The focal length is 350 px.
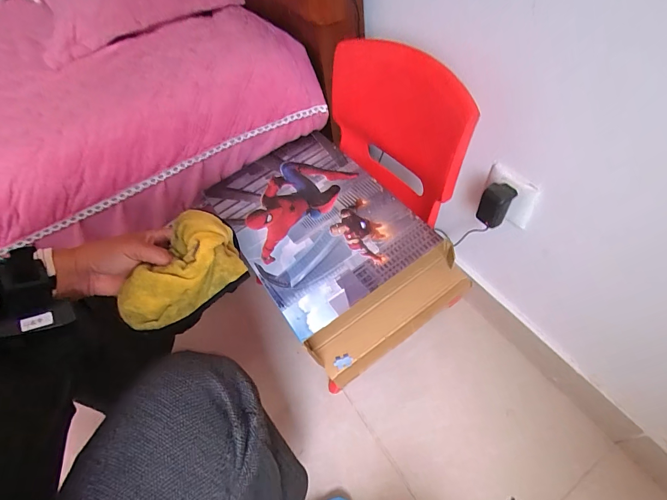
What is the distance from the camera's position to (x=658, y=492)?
57.3 cm

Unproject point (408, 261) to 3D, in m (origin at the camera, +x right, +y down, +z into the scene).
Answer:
(0.109, 0.016, 0.505)

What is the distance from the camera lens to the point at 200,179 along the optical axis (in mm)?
639

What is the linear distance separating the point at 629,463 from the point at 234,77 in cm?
92.3

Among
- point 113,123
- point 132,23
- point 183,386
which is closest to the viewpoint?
point 183,386

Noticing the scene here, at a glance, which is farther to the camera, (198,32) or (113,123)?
(198,32)

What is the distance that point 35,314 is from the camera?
0.330 metres

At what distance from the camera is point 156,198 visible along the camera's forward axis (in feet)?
1.958

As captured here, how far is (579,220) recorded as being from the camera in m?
0.735

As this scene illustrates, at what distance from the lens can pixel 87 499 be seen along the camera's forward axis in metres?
0.246

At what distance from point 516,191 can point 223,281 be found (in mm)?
445

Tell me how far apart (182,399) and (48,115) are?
57.7cm

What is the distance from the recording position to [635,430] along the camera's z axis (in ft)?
1.933

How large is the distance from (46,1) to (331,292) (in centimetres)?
108.2

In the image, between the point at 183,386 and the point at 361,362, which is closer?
the point at 183,386

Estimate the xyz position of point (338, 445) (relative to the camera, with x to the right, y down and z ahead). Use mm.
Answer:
(9, 370, 661)

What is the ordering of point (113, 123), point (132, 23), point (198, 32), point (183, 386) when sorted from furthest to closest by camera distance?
point (132, 23), point (198, 32), point (113, 123), point (183, 386)

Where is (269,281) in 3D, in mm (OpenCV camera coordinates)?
(-96, 48, 520)

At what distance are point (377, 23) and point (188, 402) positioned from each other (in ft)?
2.084

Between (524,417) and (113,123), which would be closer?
(113,123)

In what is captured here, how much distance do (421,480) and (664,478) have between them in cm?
39.8

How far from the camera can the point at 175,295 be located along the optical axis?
1.245ft

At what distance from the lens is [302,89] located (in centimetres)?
59.4
